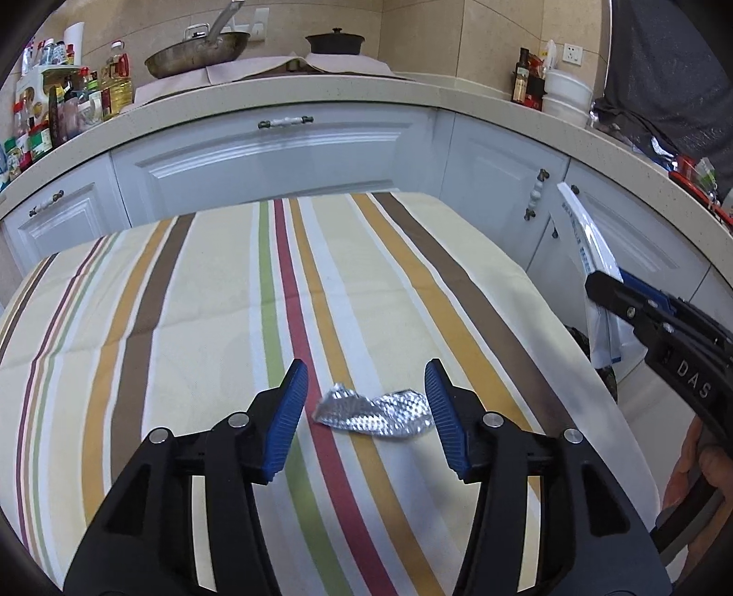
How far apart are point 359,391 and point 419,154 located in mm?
725

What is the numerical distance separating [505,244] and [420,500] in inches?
24.34

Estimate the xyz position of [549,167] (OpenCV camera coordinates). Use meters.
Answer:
(0.360, -0.256, 0.434)

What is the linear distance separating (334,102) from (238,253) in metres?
0.457

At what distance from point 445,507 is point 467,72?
3.285 ft

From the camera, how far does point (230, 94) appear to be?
0.391 m

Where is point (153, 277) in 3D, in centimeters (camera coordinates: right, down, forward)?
(-22.1, -1.9, 23.0)

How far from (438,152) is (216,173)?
572 millimetres

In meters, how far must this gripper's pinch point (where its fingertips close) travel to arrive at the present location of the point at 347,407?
0.039

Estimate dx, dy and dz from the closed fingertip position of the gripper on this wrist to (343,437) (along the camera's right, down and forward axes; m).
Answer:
(-0.013, 0.045, 0.016)

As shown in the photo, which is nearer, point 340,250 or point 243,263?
point 243,263

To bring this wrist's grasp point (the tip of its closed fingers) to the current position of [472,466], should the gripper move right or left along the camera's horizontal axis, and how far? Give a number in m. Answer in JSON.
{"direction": "right", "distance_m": 0.029}

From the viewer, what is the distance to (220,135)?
0.448 meters

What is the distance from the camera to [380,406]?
156 mm

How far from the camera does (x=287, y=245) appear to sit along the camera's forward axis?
282 mm

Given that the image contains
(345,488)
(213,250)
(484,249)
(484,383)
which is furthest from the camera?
(484,249)

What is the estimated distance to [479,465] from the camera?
0.207ft

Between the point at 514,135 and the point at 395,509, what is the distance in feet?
2.143

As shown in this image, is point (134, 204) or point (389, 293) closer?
point (389, 293)

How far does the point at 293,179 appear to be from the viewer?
59.5cm

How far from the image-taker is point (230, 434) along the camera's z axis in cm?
6.6

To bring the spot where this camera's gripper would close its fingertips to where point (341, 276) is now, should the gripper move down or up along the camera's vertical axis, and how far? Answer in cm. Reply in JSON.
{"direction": "up", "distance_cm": 5.2}

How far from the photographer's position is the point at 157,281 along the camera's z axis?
0.227m

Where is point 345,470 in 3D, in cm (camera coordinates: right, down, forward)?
(-1.2, 9.3, 13.1)

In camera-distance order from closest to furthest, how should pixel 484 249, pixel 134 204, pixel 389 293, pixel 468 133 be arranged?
pixel 389 293, pixel 484 249, pixel 134 204, pixel 468 133

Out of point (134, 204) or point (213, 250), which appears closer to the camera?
point (213, 250)

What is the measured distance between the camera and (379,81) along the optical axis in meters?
0.504
